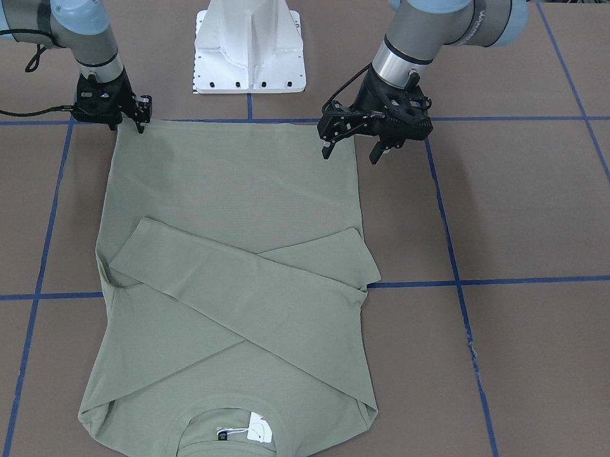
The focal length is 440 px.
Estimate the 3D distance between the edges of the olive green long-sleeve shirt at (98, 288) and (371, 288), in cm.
51.0
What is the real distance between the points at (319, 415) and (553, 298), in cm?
51.0
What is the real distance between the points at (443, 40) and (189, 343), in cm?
62.1
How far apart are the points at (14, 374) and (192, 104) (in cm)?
65.1
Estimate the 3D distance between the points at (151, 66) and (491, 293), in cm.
91.2
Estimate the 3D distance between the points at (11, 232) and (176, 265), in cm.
33.4
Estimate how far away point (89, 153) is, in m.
0.940
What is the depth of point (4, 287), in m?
0.815
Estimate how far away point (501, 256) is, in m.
0.884
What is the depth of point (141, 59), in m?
1.067
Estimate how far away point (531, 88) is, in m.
1.076
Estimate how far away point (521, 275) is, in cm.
87.3
